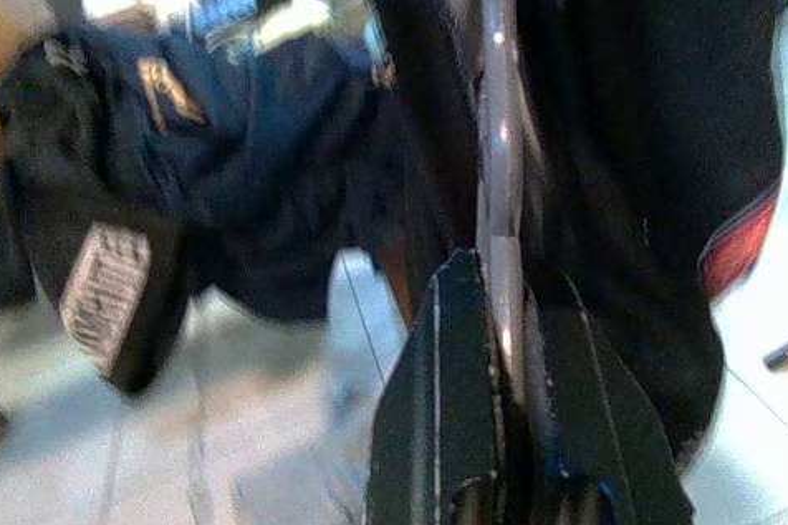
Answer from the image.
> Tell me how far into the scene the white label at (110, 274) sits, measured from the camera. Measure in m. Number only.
0.618
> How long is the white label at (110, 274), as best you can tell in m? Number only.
0.120
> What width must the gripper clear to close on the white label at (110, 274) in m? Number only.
0.065
